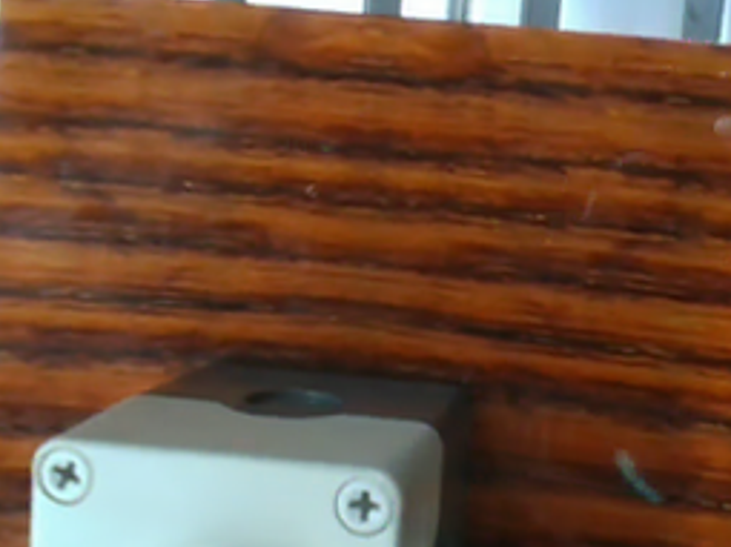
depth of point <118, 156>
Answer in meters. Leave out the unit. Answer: 0.342
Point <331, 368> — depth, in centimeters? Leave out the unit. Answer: 33.8
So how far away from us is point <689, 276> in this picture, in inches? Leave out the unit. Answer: 12.3
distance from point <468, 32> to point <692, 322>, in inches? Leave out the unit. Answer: 3.6
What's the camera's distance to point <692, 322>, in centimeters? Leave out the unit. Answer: 31.4
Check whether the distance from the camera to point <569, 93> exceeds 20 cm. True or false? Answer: true
